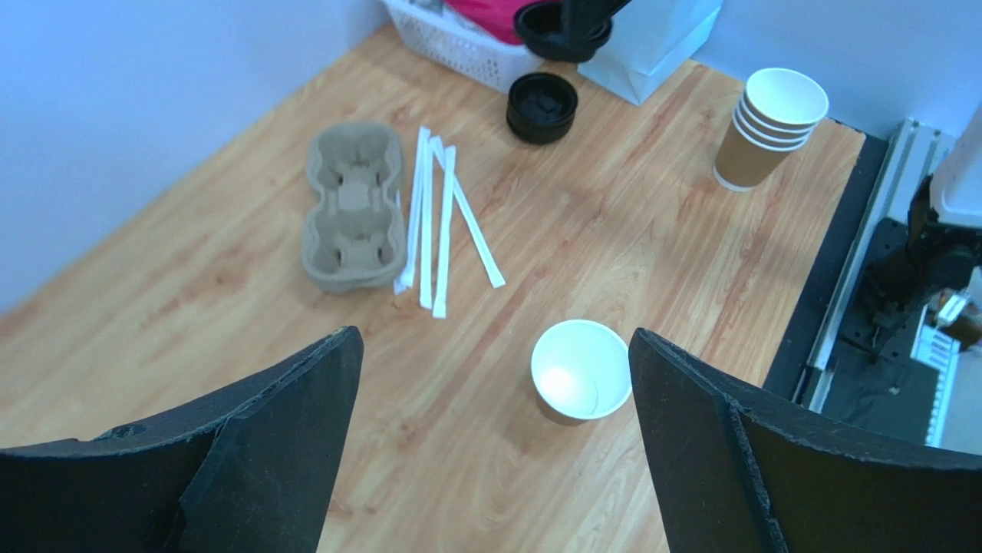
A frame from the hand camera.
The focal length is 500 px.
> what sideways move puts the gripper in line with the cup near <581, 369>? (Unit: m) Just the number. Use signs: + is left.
-0.078
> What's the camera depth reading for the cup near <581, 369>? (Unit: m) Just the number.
0.470
